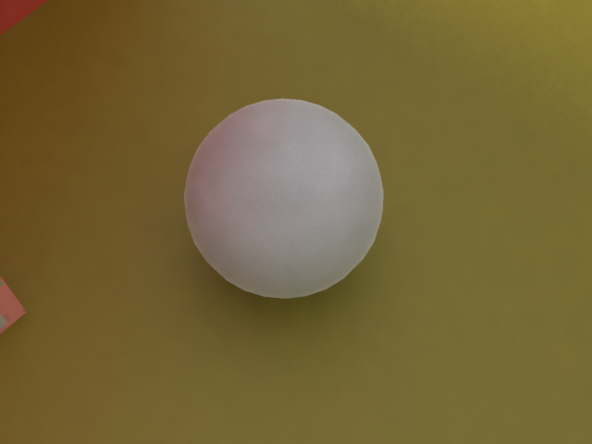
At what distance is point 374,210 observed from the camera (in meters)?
0.29

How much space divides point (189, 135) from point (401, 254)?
3.86 inches

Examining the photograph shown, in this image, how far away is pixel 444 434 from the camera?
30.0 centimetres

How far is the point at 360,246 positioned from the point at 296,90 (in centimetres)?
10.2

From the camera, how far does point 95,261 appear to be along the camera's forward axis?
0.33m

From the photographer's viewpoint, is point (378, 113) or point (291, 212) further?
point (378, 113)

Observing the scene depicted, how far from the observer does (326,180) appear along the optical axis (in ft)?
0.89

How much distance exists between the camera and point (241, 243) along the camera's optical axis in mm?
274

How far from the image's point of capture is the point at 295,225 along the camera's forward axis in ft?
0.88

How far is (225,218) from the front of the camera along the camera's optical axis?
0.27 metres

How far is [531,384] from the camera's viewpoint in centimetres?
30.8

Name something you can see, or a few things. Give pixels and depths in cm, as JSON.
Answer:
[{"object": "ball", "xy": [283, 198], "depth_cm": 26.8}]

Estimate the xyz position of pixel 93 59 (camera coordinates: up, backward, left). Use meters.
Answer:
(0.068, -0.370, 0.085)

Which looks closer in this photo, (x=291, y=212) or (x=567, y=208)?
(x=291, y=212)

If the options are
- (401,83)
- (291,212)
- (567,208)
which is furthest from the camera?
(401,83)

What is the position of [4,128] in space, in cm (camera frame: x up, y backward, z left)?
(3.8, -35.4, 11.8)

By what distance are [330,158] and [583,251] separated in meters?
0.12
